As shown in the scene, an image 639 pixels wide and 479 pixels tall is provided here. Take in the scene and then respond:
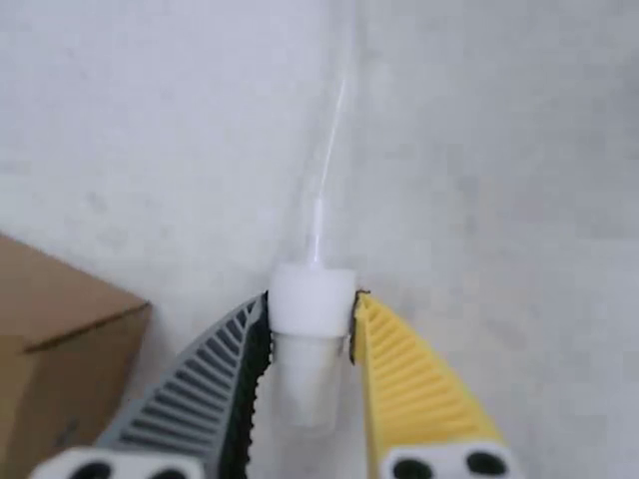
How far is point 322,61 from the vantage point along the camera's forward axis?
14.3 centimetres

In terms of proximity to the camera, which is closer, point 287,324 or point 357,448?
point 287,324

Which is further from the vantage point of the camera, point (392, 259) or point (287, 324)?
point (392, 259)

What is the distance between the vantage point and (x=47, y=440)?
0.127 m

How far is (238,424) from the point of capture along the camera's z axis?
3.49 inches

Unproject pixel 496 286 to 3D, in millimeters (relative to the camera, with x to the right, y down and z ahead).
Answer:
(55, 14, 141)

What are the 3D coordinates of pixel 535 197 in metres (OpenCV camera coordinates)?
(0.065, -0.013, 0.137)

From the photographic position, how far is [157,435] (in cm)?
8.1

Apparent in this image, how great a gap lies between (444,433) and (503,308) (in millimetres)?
68

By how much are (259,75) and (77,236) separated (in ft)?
0.282

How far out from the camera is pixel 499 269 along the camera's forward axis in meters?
0.140

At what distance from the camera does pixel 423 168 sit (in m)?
0.141

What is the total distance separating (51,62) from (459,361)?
0.173 meters

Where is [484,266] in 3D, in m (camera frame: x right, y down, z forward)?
(0.051, 0.008, 0.141)

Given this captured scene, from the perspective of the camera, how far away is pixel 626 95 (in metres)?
0.130

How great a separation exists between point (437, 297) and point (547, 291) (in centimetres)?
3.3

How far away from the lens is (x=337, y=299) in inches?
4.82

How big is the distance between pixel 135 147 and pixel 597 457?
18.2 centimetres

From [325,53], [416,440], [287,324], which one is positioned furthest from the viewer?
[325,53]

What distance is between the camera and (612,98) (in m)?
0.131

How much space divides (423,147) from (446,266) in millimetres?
38

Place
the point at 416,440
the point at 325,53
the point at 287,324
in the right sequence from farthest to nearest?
1. the point at 325,53
2. the point at 287,324
3. the point at 416,440

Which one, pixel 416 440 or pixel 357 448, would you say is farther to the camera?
pixel 357 448
